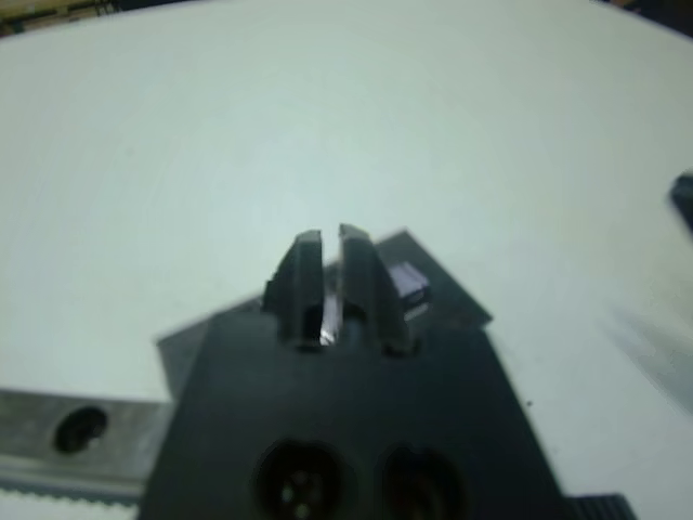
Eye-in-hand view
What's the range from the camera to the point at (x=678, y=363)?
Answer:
~137 millimetres.
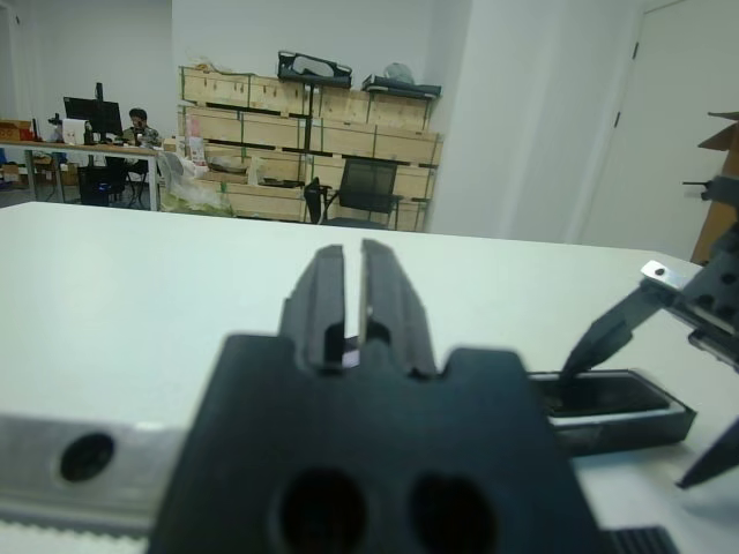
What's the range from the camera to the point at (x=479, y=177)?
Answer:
~2601 millimetres.
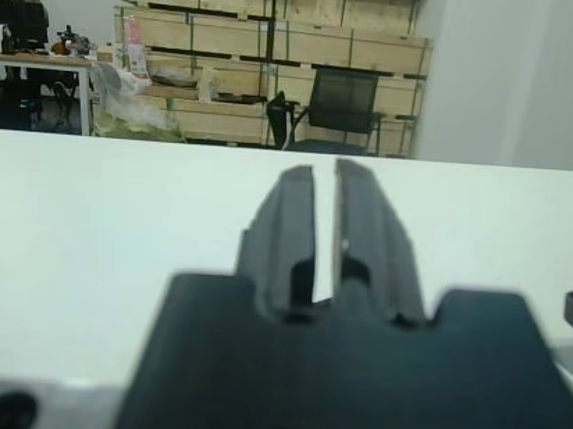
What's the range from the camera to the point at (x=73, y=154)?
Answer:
~556 millimetres.
